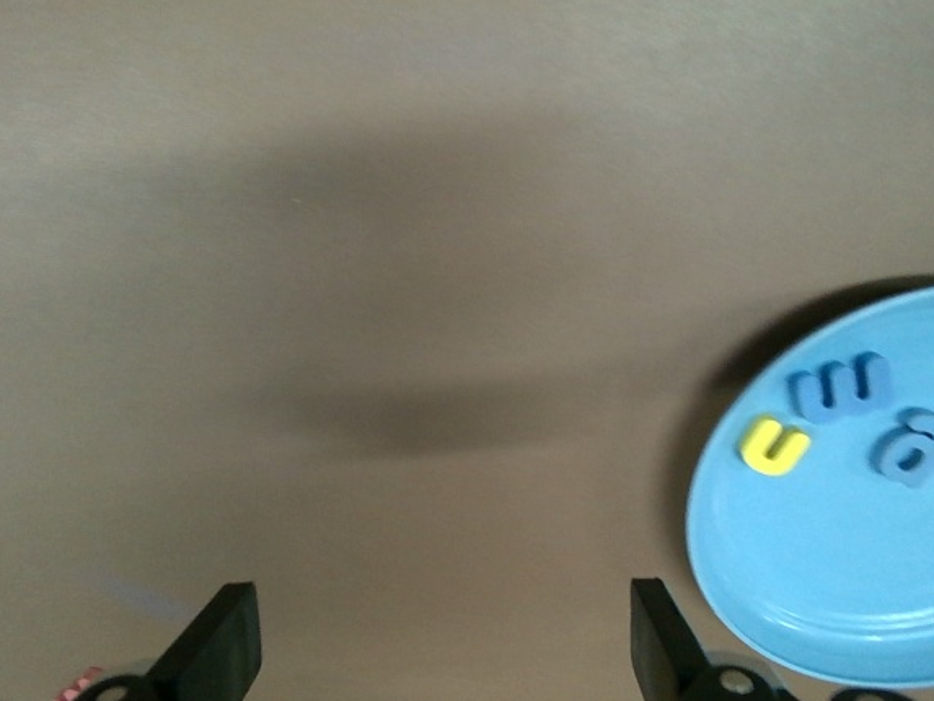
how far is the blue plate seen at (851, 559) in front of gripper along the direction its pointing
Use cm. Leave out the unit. 12.5
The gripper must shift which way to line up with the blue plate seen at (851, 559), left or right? right
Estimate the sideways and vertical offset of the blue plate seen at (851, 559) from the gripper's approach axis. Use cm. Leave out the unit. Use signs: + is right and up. [18.4, -5.0]
